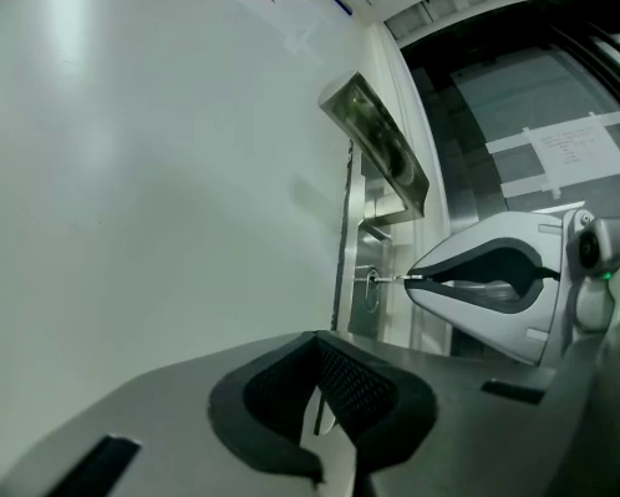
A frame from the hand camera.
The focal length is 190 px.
### Depth check: which is nearer the camera, the spot at column 223, row 264 or the spot at column 314, row 277?
spot at column 223, row 264

### How much deeper does the spot at column 354, row 182 sit in the image than the spot at column 258, row 179? Use centimetres. Just the number.
5.8

### The spot at column 216, row 260 and the spot at column 334, row 96: which one is nearer to the camera?
spot at column 334, row 96

### Estimate the distance from the camera to the spot at column 152, row 150. Use centimetres. Just the number.
7.0

